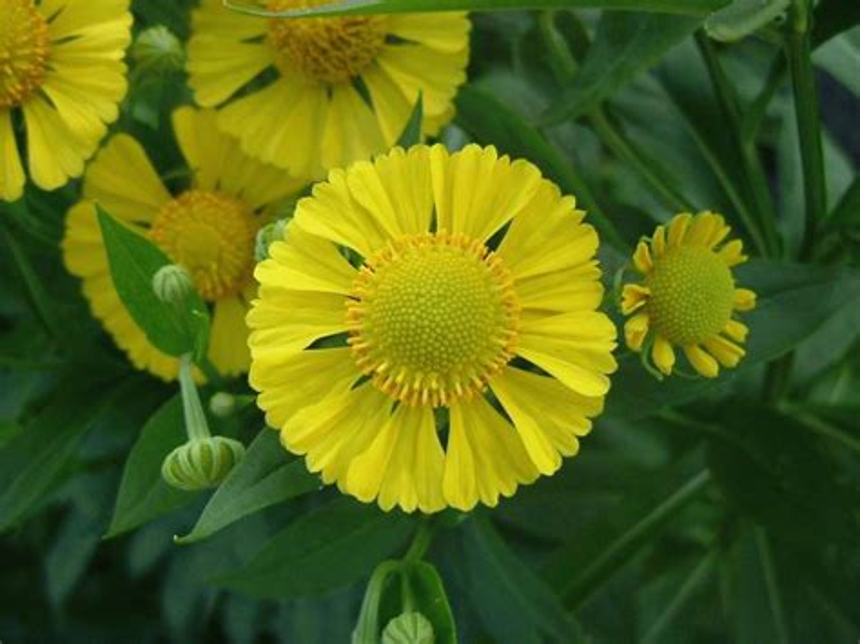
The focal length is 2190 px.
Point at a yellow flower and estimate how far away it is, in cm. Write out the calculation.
Location: (430, 331)
Opposite edges: (332, 479), (536, 171)
Span in pixels = √((536 - 332)² + (479 - 171)²) = 369 px
True span ≈ 4.3 cm
Depth = focal length · true span / span in pixels = 2190 · 4.3 / 369 = 25.5 cm
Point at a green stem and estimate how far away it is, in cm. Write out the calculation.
Location: (744, 155)
Opposite edges: (703, 33), (775, 254)
Span in pixels = √((775 - 703)² + (254 - 33)²) = 232 px
True span ≈ 3.4 cm
Depth = focal length · true span / span in pixels = 2190 · 3.4 / 232 = 32.1 cm
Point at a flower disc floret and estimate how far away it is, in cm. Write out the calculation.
Location: (432, 318)
Opposite edges: (387, 392), (481, 243)
Span in pixels = √((481 - 387)² + (392 - 243)²) = 176 px
True span ≈ 2.1 cm
Depth = focal length · true span / span in pixels = 2190 · 2.1 / 176 = 26.1 cm
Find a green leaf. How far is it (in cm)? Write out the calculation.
Location: (322, 552)
Opposite edges: (216, 583), (409, 519)
Span in pixels = √((409 - 216)² + (583 - 519)²) = 203 px
True span ≈ 2.7 cm
Depth = focal length · true span / span in pixels = 2190 · 2.7 / 203 = 29.1 cm
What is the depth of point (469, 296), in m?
0.256
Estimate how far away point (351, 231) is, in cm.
25.2
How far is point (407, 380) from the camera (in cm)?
25.7
